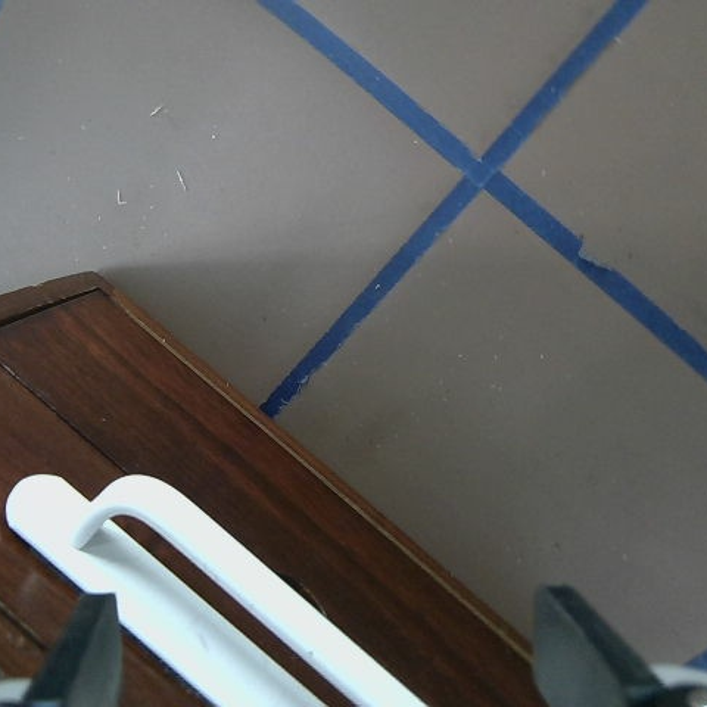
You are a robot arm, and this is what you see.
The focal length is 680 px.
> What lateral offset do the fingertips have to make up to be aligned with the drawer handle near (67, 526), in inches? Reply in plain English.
For the fingers to line up with the drawer handle near (67, 526), the hand should shift 3.0 inches left.
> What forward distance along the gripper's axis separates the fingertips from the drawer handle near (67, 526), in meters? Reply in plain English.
To be level with the drawer handle near (67, 526), the gripper must still advance 0.049 meters.
